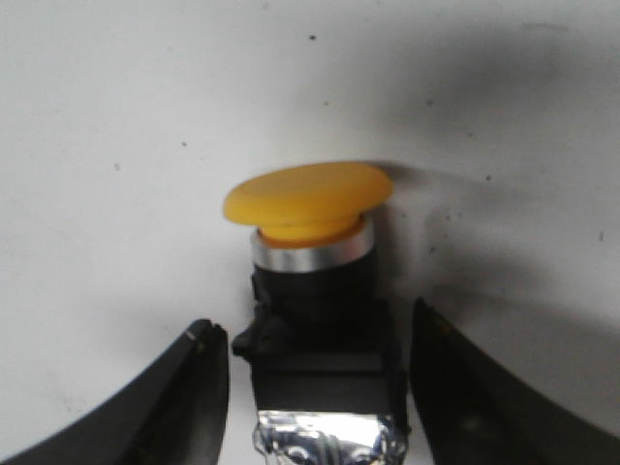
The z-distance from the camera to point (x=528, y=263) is 4.7 inches.
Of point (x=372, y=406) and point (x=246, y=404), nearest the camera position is point (x=372, y=406).
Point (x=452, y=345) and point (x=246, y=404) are 3.1 inches apart.
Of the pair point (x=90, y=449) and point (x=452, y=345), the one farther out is point (x=452, y=345).
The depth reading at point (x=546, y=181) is 4.5 inches.
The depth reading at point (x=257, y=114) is 4.9 inches.
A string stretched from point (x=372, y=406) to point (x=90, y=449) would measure 2.2 inches.
